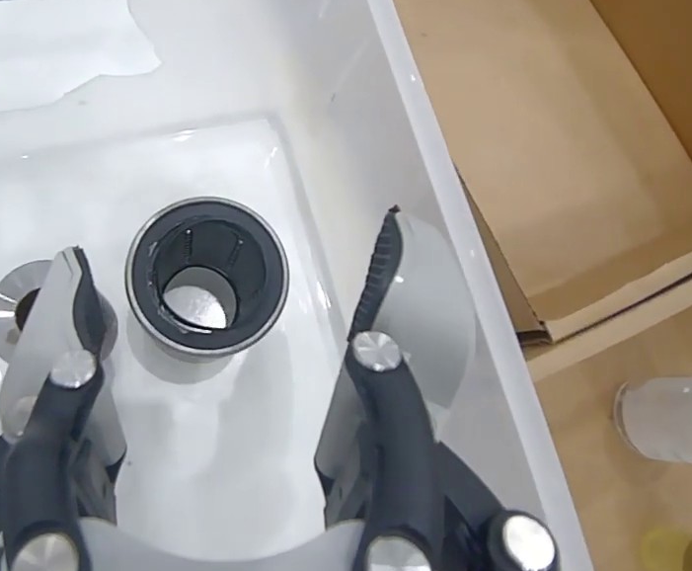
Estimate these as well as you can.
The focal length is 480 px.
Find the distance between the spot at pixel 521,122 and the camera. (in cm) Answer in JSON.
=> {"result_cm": 28.1}
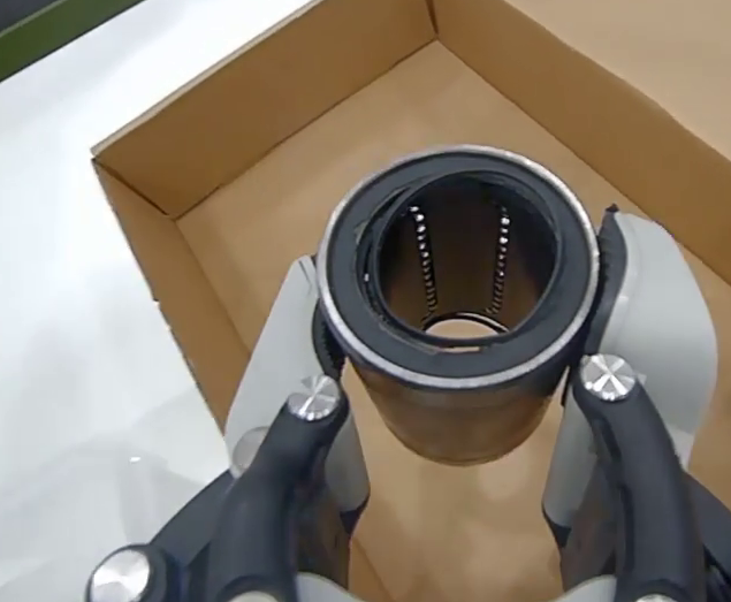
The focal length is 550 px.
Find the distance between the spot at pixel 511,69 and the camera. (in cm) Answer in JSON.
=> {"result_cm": 28.7}
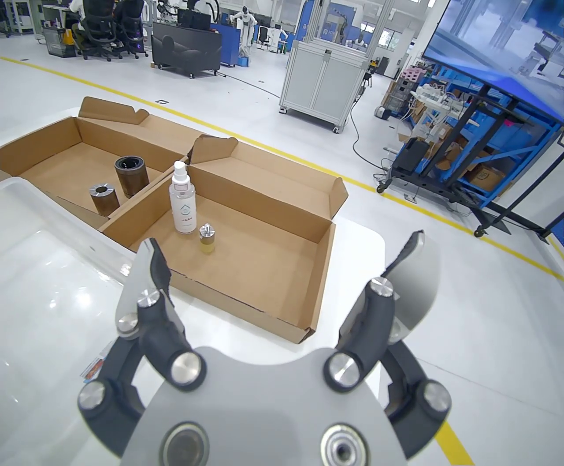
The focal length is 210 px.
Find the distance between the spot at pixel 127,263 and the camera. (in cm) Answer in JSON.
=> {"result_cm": 26.2}
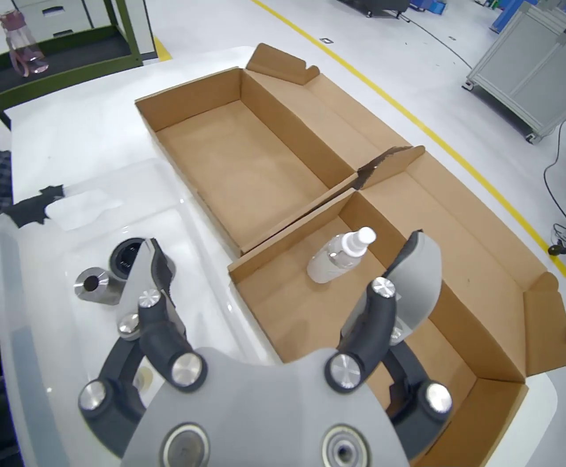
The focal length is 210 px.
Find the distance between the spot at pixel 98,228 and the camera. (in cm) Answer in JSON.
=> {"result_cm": 29.2}
